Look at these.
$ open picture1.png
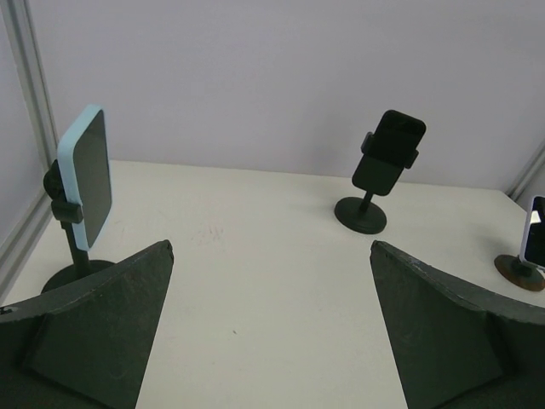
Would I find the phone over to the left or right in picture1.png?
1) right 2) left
2
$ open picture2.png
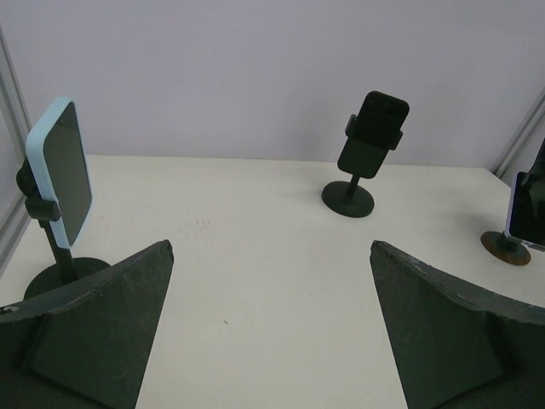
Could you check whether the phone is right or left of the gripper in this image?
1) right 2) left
2
